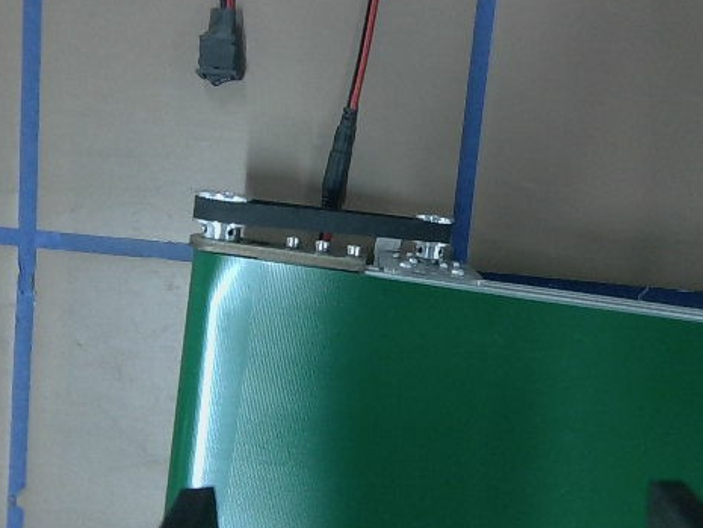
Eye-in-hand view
What's the distance from my viewpoint to pixel column 151, row 329 (centimetres)? Leave out the unit.
=> 39.9
What's the distance from my viewpoint to pixel column 492, row 0 (centimetres)? Leave out the unit.
=> 36.9
What's the distance from my viewpoint to pixel column 359, row 173 (centimetres)? Leave out the unit.
=> 38.3
What's the distance from my viewpoint to pixel column 390, row 200 (centimetres)? Leave out the unit.
=> 38.5
What's the distance from my viewpoint to pixel column 664, row 478 (centimetres)? Leave out the unit.
=> 33.4
What's the distance from my viewpoint to pixel column 635, row 29 (centimetres)? Leave out the unit.
=> 36.9
Range to pixel column 375, row 437 (centimetres)? Leave out the unit.
=> 33.0
